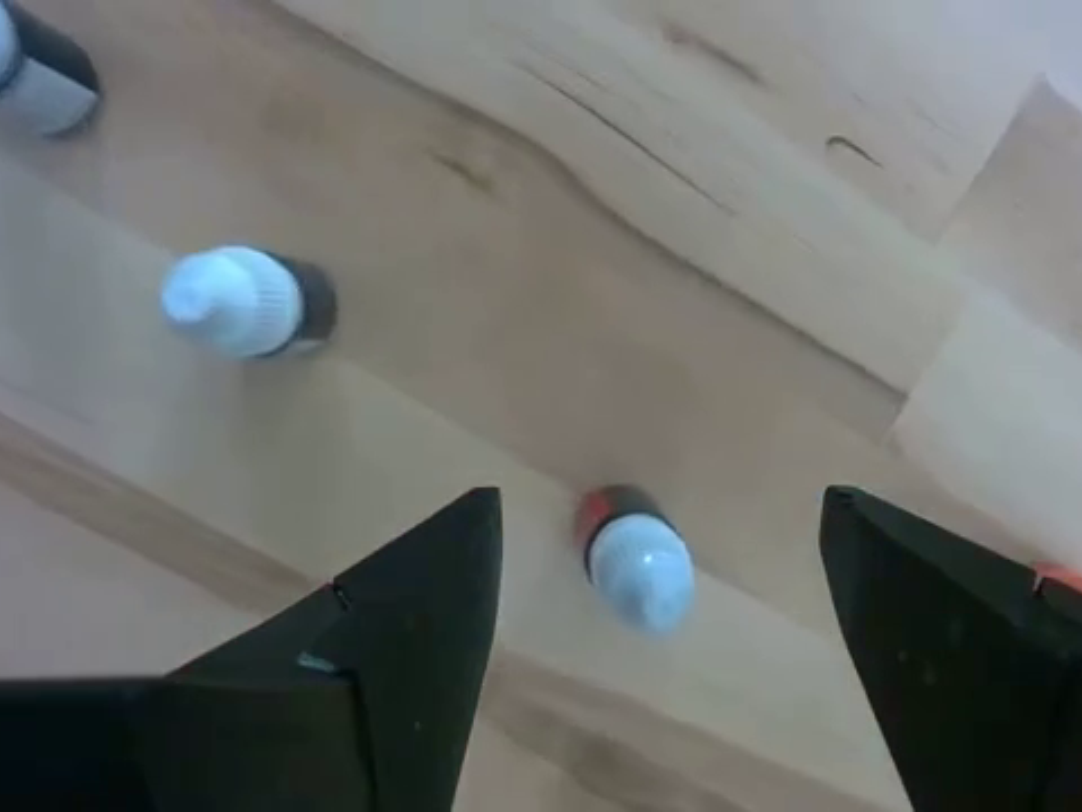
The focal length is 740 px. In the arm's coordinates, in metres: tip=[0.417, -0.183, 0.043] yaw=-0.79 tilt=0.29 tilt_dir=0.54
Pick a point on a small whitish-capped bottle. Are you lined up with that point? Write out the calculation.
Small whitish-capped bottle: at (636, 565)
Going straight down, the gripper lands at: (641, 470)
Gap right in the picture ~ -0.006 m
Gap up in the picture ~ -0.009 m
Picture right, in the arm's axes = (cos(yaw), sin(yaw)) = (cos(-0.79), sin(-0.79)) = (0.704, -0.710)
Picture up, in the arm's axes = (-sin(yaw), cos(yaw)) = (0.710, 0.704)
Move = gap right * picture right + gap up * picture up = -0.006 * (0.704, -0.710) + (-0.009) * (0.710, 0.704) = (-0.011, -0.002) m
Goal = tip + move = (0.417, -0.183) + (-0.011, -0.002) = (0.406, -0.185) m
Distance to move = sqrt((-0.011)**2 + (-0.002)**2) = 0.011 m
Lined up (within 0.02 m)? 0.011 < 0.02, so yes
